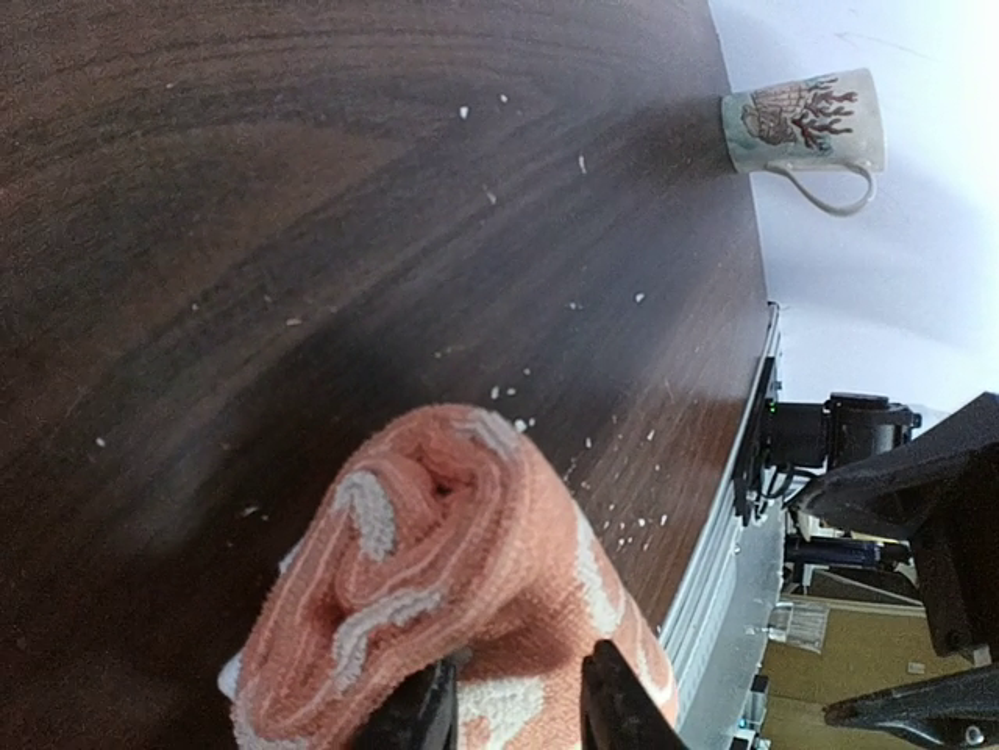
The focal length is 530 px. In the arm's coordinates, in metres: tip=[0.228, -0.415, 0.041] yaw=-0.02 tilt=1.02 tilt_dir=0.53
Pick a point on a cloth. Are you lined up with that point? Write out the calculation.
Cloth: at (448, 542)
Going straight down, the gripper lands at: (518, 663)
Offset right in the image ≈ -0.020 m
Offset up in the image ≈ 0.030 m
Image right, in the arm's axes = (cos(yaw), sin(yaw)) = (cos(-0.02), sin(-0.02)) = (1.000, -0.020)
Image up, in the arm's axes = (-sin(yaw), cos(yaw)) = (0.020, 1.000)
Move = offset right × image right + offset up × image up = -0.020 × (1.000, -0.020) + 0.030 × (0.020, 1.000) = (-0.019, 0.030) m
New position = tip + move = (0.228, -0.415) + (-0.019, 0.030) = (0.209, -0.385) m
Length of the move = √((-0.019)² + 0.030²) = 0.036 m
Lined up (within 0.02 m)? 0.036 ≥ 0.02, so no
